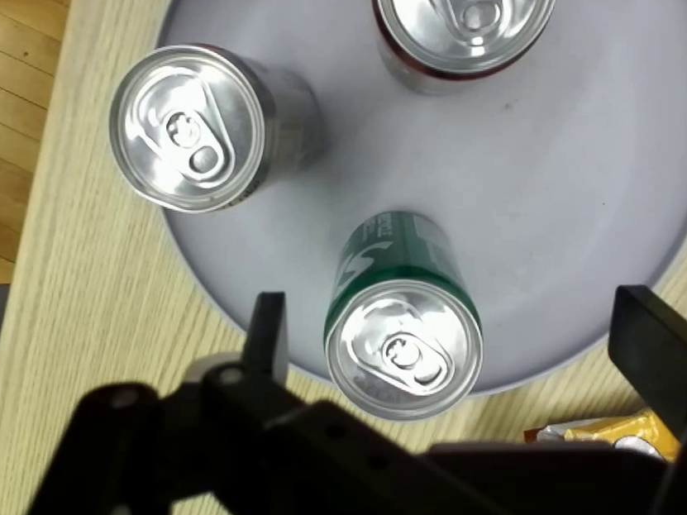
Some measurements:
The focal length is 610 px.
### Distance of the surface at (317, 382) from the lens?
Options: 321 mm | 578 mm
321 mm

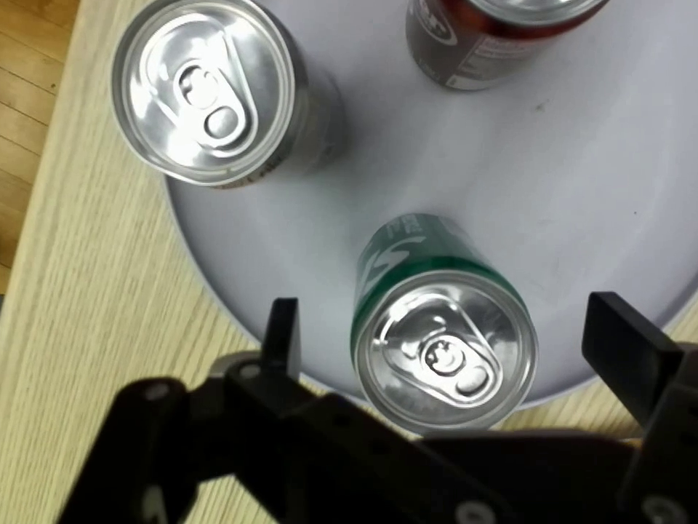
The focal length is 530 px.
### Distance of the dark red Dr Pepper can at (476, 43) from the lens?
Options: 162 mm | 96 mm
162 mm

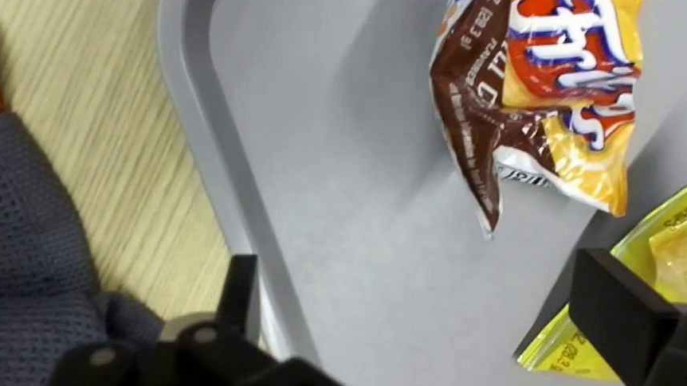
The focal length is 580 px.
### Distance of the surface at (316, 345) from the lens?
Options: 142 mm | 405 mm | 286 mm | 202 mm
286 mm

